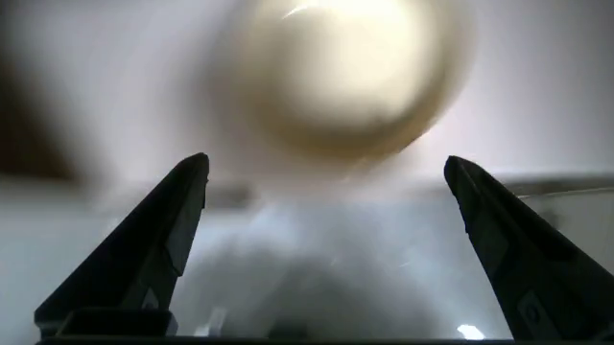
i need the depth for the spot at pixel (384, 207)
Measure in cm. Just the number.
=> 58.2
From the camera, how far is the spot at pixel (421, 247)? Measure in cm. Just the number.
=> 57.5
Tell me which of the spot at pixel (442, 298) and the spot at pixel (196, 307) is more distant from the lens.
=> spot at pixel (196, 307)
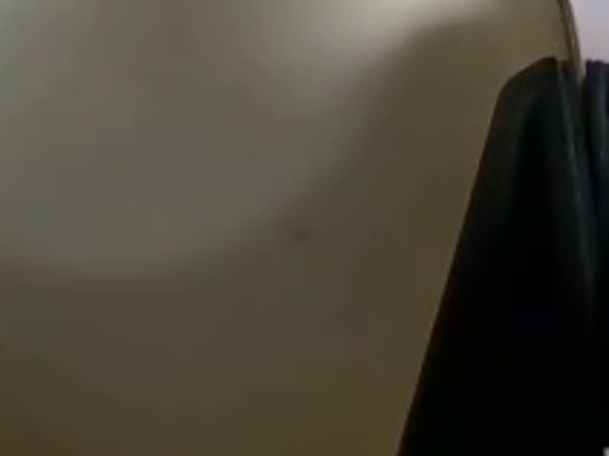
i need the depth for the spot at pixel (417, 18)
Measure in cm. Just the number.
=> 15.7
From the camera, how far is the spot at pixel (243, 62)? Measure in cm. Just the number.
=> 16.8
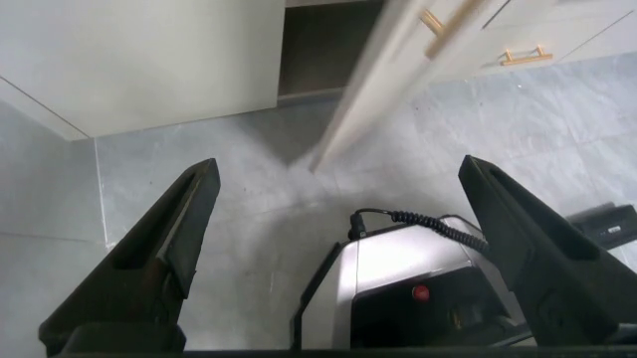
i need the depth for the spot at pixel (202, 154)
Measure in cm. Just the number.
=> 80.8
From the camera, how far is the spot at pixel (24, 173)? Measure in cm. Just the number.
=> 49.9
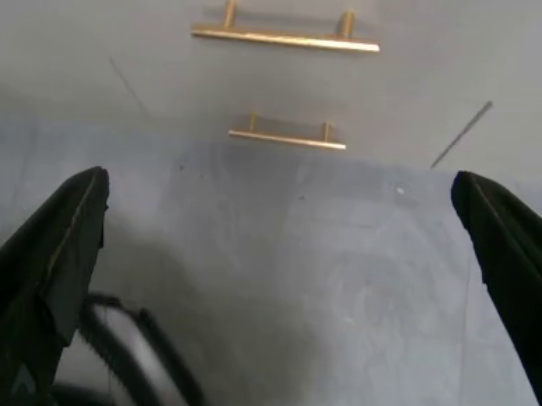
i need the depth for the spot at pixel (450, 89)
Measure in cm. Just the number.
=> 43.7
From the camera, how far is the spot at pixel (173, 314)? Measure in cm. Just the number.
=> 75.4
